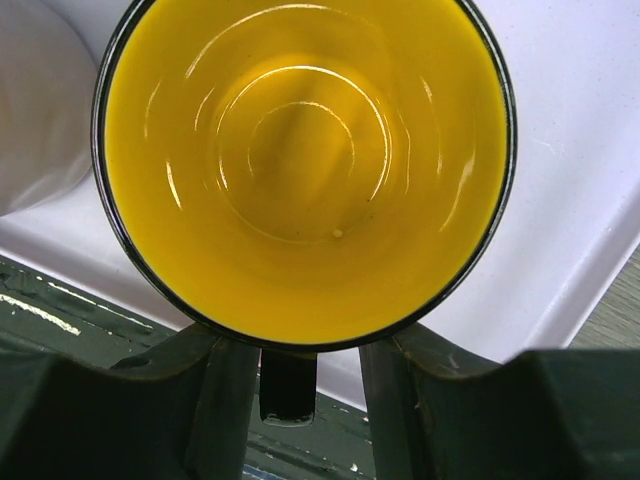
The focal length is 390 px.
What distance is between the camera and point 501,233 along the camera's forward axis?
0.176 metres

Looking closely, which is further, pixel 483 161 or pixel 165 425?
pixel 483 161

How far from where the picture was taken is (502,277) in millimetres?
181

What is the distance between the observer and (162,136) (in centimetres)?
10.2

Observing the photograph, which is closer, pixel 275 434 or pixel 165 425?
pixel 165 425

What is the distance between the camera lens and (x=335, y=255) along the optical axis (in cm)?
11.8

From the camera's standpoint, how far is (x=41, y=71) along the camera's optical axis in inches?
4.38

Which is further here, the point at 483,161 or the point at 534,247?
the point at 534,247

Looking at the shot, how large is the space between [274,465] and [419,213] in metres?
0.161

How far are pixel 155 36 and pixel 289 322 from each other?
0.070 m

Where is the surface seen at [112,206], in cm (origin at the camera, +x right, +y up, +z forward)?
(-4.3, 0.8, 8.3)

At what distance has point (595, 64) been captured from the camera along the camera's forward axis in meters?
0.162

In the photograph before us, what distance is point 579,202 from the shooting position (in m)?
0.174

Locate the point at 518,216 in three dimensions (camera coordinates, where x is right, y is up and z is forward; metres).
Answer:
(0.091, 0.013, 0.175)

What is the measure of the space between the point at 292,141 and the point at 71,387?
113 mm

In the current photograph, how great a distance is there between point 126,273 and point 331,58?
0.405ft

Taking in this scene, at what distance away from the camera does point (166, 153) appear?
10.4 centimetres

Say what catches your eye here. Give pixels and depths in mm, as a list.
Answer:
- lavender tray (560, 200): 174 mm
- orange-yellow cup (300, 170): 138 mm
